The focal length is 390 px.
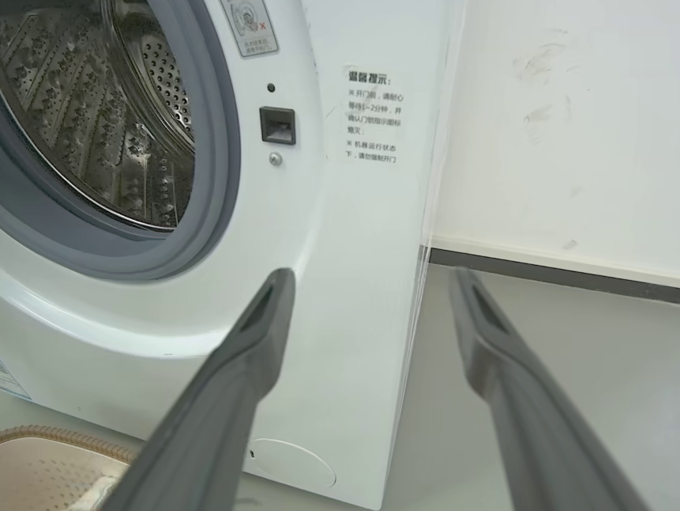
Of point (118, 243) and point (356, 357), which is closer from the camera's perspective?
point (356, 357)

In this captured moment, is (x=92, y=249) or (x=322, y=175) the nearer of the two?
(x=322, y=175)

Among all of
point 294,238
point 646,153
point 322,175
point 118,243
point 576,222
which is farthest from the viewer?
point 576,222

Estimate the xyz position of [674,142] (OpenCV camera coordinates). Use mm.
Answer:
(607, -205, 649)

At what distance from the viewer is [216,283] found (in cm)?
34.5

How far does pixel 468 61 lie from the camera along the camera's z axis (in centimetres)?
69.6

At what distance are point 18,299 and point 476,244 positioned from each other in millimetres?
798

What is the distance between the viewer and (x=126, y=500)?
5.6 cm

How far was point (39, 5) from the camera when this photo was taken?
508mm

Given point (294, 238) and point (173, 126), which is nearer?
point (294, 238)

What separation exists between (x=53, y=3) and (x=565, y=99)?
81.7 centimetres

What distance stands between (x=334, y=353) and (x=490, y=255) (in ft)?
2.152

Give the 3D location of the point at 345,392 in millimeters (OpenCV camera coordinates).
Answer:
(5, 123, 347)

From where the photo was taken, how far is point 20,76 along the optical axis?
52.9 centimetres

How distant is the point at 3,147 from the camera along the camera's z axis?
0.415m

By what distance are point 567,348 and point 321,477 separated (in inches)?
20.99

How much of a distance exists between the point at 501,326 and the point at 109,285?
406mm

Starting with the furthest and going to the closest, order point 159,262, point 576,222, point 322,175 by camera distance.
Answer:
point 576,222
point 159,262
point 322,175

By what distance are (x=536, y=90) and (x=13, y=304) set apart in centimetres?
83.9

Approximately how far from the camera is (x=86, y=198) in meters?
0.461

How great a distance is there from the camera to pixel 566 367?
26.54 inches

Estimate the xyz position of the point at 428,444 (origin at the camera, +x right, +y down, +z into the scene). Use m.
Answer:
(0.130, 0.280, 0.561)

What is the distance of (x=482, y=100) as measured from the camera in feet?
2.370
